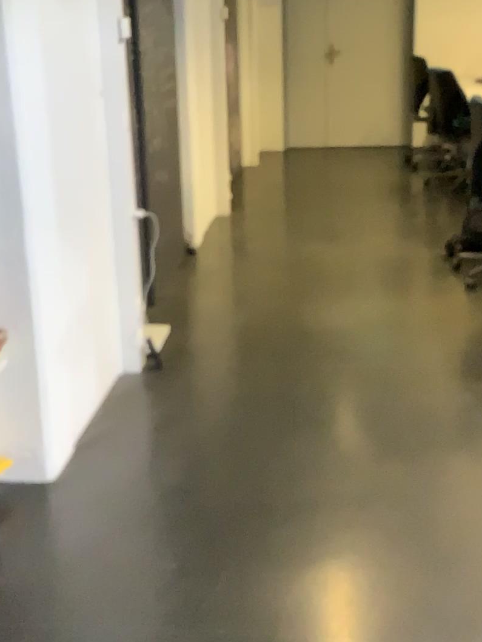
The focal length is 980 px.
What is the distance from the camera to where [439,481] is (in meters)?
3.29

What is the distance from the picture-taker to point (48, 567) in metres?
2.87

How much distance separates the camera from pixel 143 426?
150 inches

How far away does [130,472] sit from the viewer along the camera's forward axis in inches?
136

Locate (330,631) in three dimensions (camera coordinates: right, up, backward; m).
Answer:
(0.23, -0.80, -2.54)

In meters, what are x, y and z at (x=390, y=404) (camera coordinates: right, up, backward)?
(0.60, -0.33, -3.92)

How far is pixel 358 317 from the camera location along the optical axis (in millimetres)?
4915

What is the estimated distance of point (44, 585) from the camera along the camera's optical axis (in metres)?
2.78

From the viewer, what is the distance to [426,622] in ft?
8.42

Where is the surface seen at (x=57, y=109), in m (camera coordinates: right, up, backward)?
(-0.65, 0.75, -3.44)

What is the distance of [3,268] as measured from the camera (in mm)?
3190

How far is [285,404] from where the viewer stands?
3.97 m
